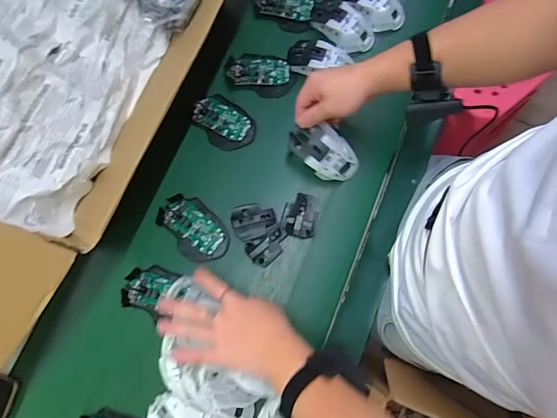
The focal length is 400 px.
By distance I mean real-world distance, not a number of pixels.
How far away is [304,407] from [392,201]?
0.344 metres

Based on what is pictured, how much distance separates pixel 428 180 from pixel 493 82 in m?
0.183

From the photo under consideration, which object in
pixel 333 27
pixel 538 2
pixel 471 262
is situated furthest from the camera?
pixel 333 27

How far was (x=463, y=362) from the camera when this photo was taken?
0.390 metres

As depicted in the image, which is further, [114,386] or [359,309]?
[114,386]

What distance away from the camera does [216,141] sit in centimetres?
63.7

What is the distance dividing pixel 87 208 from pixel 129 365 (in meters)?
0.297

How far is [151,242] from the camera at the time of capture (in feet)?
2.282

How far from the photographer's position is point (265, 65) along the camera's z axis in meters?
0.663

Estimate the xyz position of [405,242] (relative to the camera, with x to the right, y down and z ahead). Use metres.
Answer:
(0.160, 0.042, 0.493)

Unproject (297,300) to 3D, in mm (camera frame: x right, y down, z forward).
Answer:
(29, 134, 586)

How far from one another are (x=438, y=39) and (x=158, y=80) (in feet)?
1.280

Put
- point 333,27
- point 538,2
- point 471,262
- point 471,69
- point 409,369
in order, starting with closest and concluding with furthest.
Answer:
point 471,262
point 538,2
point 471,69
point 409,369
point 333,27

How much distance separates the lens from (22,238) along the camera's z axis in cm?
43.3

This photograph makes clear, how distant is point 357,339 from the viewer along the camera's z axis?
1.866 ft

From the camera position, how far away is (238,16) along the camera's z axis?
75.0cm

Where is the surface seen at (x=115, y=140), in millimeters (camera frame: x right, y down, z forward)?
(-231, -98, 581)

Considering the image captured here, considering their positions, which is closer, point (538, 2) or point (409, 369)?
point (538, 2)

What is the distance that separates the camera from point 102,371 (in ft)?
2.160

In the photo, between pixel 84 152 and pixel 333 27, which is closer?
pixel 84 152

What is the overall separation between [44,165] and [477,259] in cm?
49.8

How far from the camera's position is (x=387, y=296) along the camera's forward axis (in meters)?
0.543

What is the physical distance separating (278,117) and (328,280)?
27.6cm
